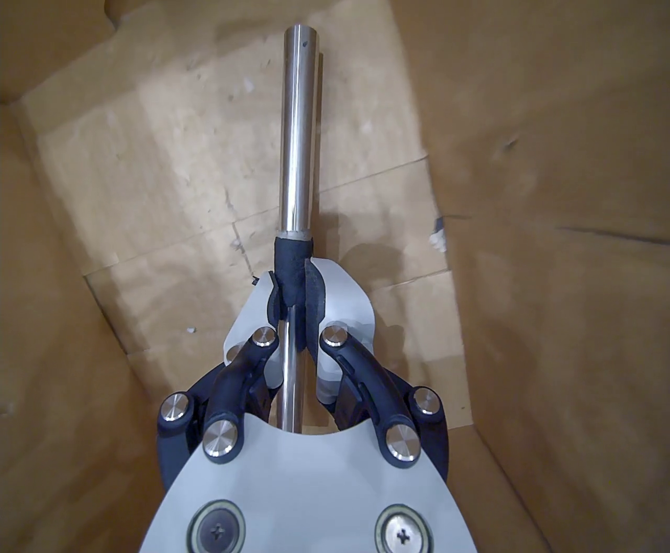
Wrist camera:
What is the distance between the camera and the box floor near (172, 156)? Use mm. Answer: 133 millimetres.
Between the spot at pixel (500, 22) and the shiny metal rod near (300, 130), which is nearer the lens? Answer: The spot at pixel (500, 22).
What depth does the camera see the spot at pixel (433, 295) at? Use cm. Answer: 14.6 centimetres.
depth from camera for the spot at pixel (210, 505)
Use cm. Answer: 4.8 centimetres.
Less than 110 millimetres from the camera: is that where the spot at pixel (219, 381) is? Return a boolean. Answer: True
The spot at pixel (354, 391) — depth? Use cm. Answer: 7.5 centimetres.
